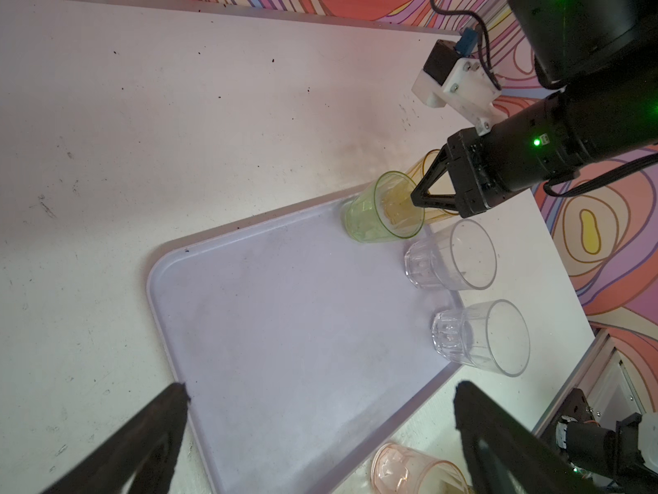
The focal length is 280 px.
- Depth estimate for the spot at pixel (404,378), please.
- 366 mm
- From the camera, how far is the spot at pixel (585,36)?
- 161 mm
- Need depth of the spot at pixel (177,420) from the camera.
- 91 mm
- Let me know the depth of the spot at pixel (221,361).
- 270 mm
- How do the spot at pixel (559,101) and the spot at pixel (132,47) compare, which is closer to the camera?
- the spot at pixel (559,101)
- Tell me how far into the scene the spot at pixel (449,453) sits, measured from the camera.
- 377 mm
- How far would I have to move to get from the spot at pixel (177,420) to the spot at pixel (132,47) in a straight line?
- 374 mm
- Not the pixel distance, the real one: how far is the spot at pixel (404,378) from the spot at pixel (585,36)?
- 346 mm
